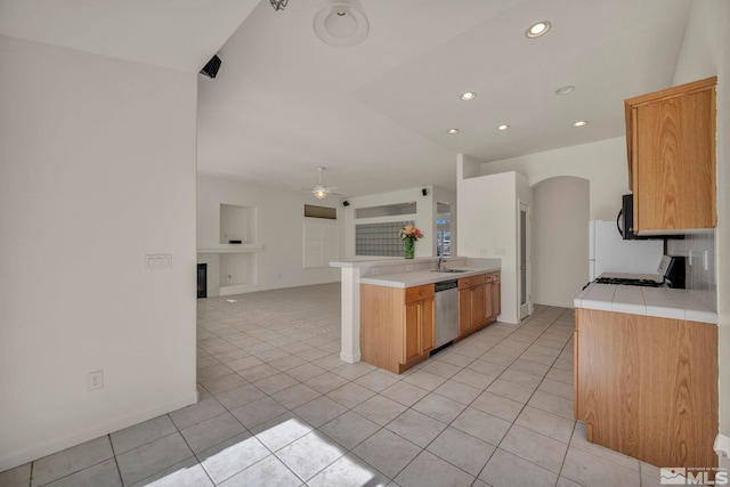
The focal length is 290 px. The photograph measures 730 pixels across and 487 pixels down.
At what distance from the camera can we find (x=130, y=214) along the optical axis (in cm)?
204

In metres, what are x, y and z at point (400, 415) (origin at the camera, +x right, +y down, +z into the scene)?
(0.26, 1.25, 2.13)

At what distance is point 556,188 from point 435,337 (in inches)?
171

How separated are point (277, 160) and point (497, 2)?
14.7ft

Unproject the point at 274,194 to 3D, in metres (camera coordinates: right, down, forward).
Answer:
(-2.56, -1.38, 8.30)

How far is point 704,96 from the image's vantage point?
4.77 feet

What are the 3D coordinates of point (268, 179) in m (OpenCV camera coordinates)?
(-2.38, -1.58, 7.27)

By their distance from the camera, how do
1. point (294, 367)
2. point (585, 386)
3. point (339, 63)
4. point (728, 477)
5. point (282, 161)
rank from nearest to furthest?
1. point (728, 477)
2. point (585, 386)
3. point (339, 63)
4. point (294, 367)
5. point (282, 161)

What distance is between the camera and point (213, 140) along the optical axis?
15.1ft

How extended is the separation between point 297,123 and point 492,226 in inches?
132

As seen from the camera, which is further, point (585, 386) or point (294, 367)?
point (294, 367)

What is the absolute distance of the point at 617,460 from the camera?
1.67 m

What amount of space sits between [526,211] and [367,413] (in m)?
4.29

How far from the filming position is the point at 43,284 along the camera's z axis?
1.78 m

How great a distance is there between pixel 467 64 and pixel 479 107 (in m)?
0.95

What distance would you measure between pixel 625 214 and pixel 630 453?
2223mm

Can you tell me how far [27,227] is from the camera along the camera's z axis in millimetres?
1730

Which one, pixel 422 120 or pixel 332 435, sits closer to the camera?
pixel 332 435

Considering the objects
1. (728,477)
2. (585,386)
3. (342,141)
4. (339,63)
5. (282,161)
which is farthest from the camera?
(282,161)

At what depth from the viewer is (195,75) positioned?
7.50 ft

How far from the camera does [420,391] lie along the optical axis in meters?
2.49

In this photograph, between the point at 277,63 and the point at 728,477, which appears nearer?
the point at 728,477

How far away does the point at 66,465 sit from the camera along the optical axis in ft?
5.45
